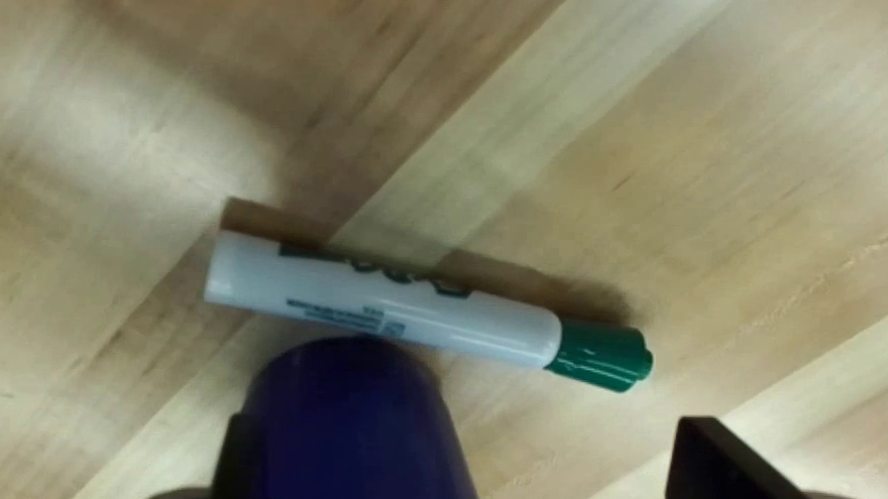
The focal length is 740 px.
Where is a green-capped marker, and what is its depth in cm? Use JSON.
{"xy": [603, 357], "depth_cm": 19.7}
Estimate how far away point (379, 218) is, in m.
0.189
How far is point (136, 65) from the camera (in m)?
0.165
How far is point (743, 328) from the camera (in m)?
0.212
